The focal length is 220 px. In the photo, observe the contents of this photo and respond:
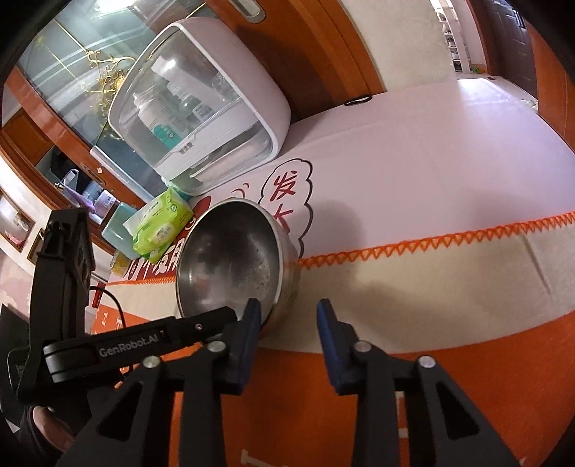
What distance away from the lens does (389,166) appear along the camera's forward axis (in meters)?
0.20

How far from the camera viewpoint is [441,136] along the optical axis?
0.586ft

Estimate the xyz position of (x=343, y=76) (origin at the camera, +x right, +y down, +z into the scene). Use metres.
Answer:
(0.096, -0.299, 0.289)

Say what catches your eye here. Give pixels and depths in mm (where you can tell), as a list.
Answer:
- bowl (234, 259): 188 mm
- clear lid (201, 108)

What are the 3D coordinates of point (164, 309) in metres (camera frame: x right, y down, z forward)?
(-0.182, 0.090, 0.278)

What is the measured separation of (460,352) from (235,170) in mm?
379

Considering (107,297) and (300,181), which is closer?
(300,181)

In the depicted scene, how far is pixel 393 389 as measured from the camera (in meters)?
0.05

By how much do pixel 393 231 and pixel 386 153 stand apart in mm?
107

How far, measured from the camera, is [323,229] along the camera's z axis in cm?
20.2

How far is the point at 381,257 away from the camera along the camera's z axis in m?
0.16

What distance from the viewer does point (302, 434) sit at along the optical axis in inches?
4.41

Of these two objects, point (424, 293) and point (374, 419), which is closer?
point (374, 419)

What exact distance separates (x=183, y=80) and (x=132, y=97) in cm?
15.7

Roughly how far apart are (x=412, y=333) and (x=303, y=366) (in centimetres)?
7.9

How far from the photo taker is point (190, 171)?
347mm

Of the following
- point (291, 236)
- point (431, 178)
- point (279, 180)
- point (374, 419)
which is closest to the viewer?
point (374, 419)

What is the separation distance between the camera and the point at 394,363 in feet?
0.23
